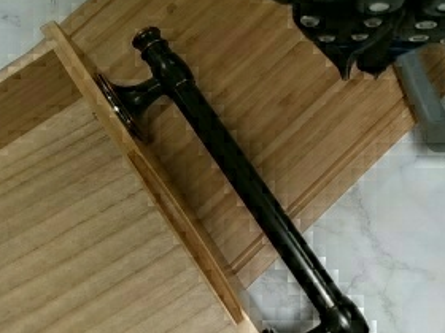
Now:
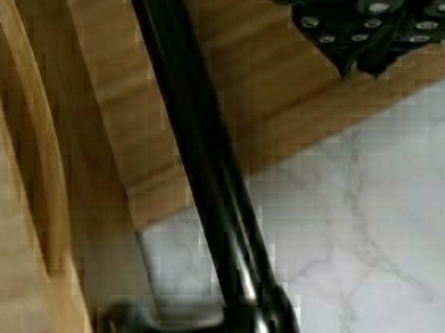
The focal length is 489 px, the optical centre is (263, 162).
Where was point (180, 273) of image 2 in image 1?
[277, 307]
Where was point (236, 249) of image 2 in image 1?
[314, 280]
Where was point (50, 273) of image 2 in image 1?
[236, 321]
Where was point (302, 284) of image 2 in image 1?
[353, 292]
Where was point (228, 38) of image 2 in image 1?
[263, 157]
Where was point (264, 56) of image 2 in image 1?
[287, 161]
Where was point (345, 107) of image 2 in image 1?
[345, 177]
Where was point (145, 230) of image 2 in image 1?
[248, 287]
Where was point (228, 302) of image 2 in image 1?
[320, 312]
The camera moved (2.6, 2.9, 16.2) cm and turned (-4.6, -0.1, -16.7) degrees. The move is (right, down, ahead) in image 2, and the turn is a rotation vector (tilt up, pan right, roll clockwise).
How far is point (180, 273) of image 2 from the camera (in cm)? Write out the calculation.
Same point in image 1: (277, 307)
Lens distortion: small
With the camera's turn undone = (277, 307) rotated by (4.6, 0.1, 16.7) degrees = (242, 264)
Shift in x = 242 - 180 = 62 px
Pixels from centre = 242 - 263 = -21 px
Depth = (focal length * move right - pixels from centre * move ahead) / shift = (489 * 2.6 - (-21) * 16.2) / 62 = (1271.4 - (-340.2)) / 62 = 1611.6 / 62 = 26.0 cm
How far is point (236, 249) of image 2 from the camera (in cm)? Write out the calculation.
Same point in image 1: (314, 280)
Lens distortion: small
With the camera's turn undone = (314, 280) rotated by (4.6, 0.1, 16.7) degrees = (284, 249)
Shift in x = 284 - 236 = 48 px
Pixels from centre = 284 - 263 = 21 px
Depth = (focal length * move right - pixels from centre * move ahead) / shift = (489 * 2.6 - 21 * 16.2) / 48 = (1271.4 - 340.2) / 48 = 931.2 / 48 = 19.4 cm
